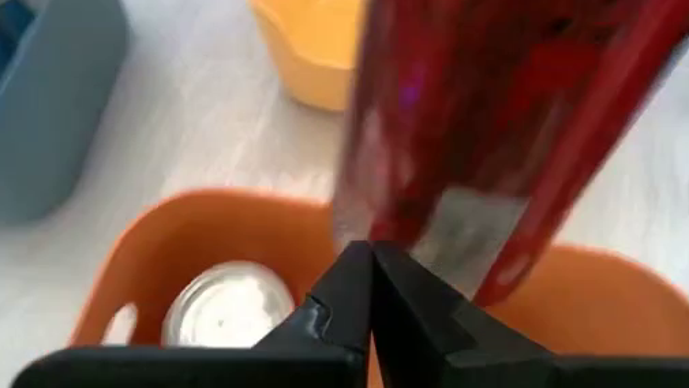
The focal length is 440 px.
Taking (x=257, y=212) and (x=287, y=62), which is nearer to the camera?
(x=257, y=212)

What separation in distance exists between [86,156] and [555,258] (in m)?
0.368

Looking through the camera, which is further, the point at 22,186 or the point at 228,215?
the point at 22,186

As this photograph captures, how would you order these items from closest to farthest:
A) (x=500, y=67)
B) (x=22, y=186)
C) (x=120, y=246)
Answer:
(x=500, y=67)
(x=120, y=246)
(x=22, y=186)

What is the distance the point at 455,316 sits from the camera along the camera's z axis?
0.223 ft

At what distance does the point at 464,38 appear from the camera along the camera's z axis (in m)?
0.092

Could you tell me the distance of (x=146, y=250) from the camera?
0.221 meters

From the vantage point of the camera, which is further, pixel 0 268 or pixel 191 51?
pixel 191 51

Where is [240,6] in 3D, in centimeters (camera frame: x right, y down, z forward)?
(-11.0, -19.9, 45.7)

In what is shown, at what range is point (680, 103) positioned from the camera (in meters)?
0.417

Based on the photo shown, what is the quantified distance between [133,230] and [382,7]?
168 millimetres

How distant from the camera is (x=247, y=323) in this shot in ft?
0.633

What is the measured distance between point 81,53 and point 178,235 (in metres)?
0.207

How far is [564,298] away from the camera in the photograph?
0.242m

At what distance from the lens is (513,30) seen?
0.296 feet

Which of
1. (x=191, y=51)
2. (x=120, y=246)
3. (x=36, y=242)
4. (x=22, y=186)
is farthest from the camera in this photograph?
(x=191, y=51)

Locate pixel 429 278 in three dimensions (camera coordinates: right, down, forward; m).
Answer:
(0.015, 0.015, 0.083)

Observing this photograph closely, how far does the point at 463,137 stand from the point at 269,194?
12.5 centimetres

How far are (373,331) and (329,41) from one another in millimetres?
382

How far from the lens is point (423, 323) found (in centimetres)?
6.6

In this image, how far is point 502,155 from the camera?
11.2 centimetres

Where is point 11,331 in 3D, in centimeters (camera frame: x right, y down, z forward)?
(-24.3, 10.0, 30.6)

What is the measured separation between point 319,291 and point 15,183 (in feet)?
1.015
